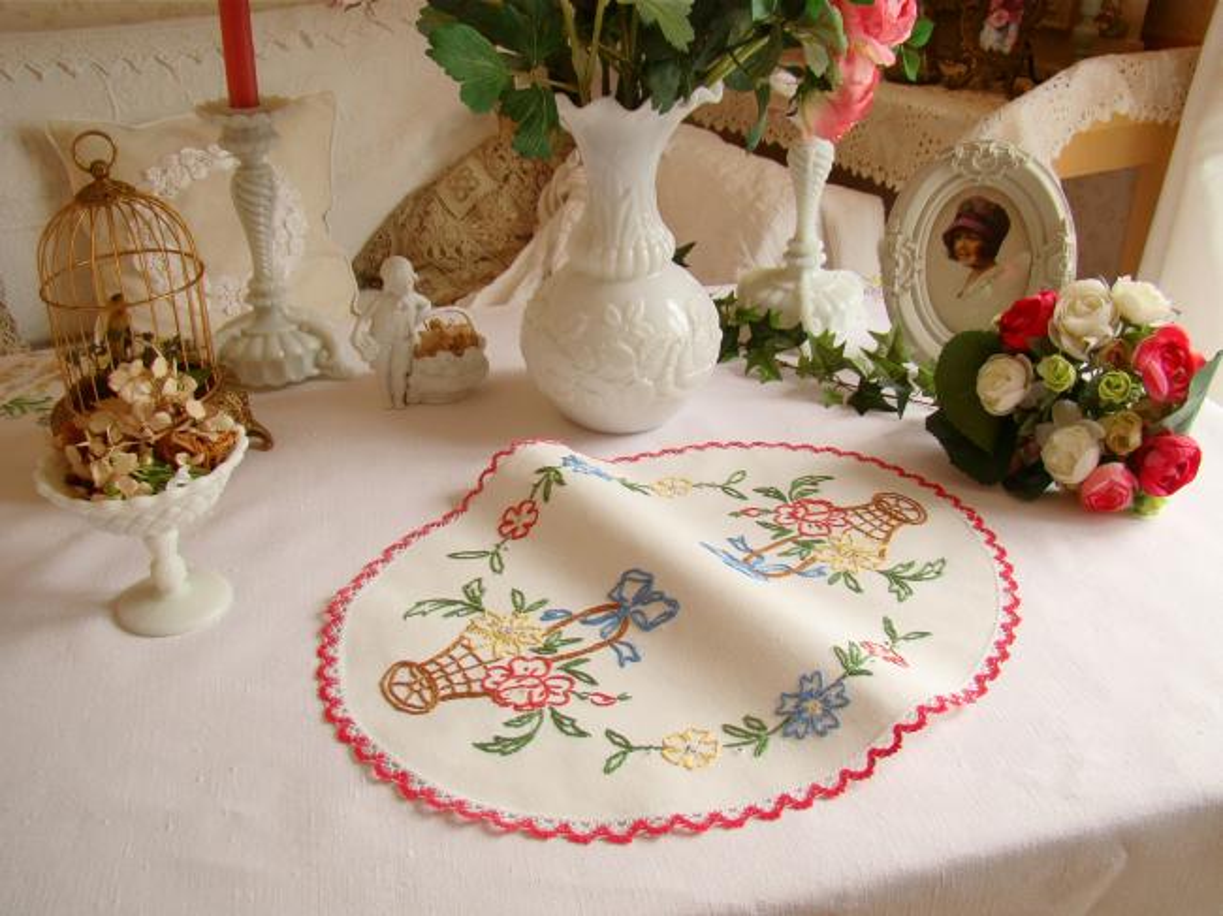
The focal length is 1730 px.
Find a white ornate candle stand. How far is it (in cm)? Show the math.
Location: (268, 290)
Opposite edges: (241, 110), (286, 384)
Span in the image = √((286 − 241)² + (384 − 110)²) = 278 px
True span ≈ 20.5 cm
Distance from the camera = focal length × true span / span in the image = 1730 × 20.5 / 278 = 127.6 cm
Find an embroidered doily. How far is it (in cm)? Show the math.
Location: (663, 634)
Opposite edges: (324, 685), (1013, 584)
Span in the image = √((1013 − 324)² + (685 − 584)²) = 696 px
True span ≈ 40.6 cm
Distance from the camera = focal length × true span / span in the image = 1730 × 40.6 / 696 = 100.9 cm
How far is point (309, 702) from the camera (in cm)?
97.0
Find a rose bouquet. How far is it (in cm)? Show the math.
Location: (1077, 397)
Opposite edges: (937, 401), (1205, 394)
Span in the image = √((1205 − 937)² + (401 − 394)²) = 268 px
True span ≈ 17.0 cm
Distance from the camera = focal length × true span / span in the image = 1730 × 17.0 / 268 = 109.7 cm
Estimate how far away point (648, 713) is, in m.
0.964
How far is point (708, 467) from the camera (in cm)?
117.3
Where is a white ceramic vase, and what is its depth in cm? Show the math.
Location: (619, 283)
Opposite edges: (616, 429), (627, 110)
Span in the image = √((627 − 616)² + (429 − 110)²) = 319 px
True span ≈ 21.3 cm
Distance from the camera = focal length × true span / span in the image = 1730 × 21.3 / 319 = 115.5 cm
